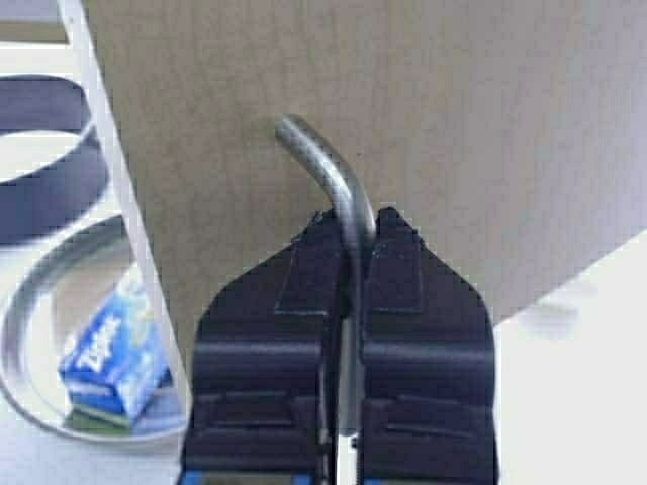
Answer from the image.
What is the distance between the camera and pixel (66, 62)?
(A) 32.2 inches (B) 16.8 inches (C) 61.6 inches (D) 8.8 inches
(A)
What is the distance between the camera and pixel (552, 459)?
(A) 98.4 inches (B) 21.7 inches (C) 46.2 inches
(B)
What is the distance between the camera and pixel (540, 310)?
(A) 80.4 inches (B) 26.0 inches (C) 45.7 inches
(B)
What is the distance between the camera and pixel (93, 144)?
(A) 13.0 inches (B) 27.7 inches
(B)
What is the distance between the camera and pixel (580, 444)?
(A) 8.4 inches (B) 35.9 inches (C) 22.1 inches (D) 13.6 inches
(C)
